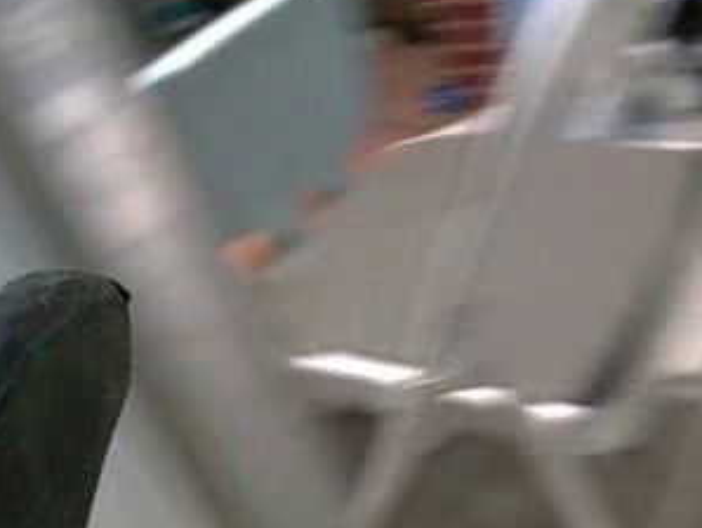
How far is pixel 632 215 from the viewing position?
0.837m

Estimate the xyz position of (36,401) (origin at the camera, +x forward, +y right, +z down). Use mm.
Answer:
(74, -24, 11)

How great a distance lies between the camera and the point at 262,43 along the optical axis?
0.873m

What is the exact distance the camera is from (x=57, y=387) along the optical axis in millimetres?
79

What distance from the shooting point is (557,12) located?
0.528 meters

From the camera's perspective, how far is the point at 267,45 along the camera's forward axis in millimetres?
880

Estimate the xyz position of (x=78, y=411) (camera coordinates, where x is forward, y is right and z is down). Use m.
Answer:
(0.083, -0.024, 0.013)

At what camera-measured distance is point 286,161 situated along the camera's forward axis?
36.20 inches

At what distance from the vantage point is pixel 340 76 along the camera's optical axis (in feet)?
3.182

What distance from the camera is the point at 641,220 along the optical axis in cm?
83.1

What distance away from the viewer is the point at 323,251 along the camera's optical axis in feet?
3.005

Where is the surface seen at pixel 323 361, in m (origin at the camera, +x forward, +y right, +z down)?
(0.792, -0.022, 0.081)
